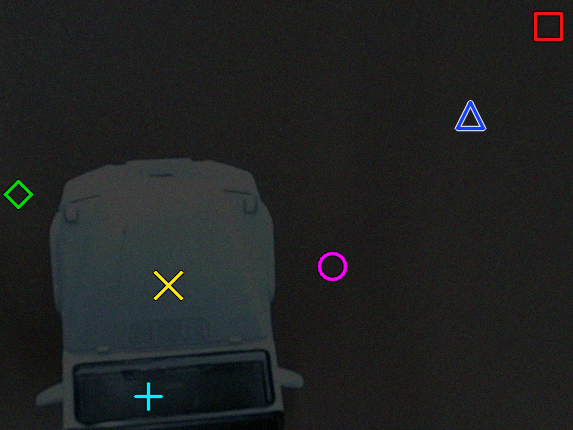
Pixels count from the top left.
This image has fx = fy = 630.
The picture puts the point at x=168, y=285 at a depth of one hundred twenty-nine millimetres.
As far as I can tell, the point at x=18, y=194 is one hundred fifty-three millimetres from the camera.
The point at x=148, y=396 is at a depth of one hundred twenty-one millimetres.
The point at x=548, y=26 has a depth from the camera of one hundred ninety-four millimetres.
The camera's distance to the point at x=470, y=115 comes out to one hundred eighty-nine millimetres.
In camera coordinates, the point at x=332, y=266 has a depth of one hundred seventy-eight millimetres.
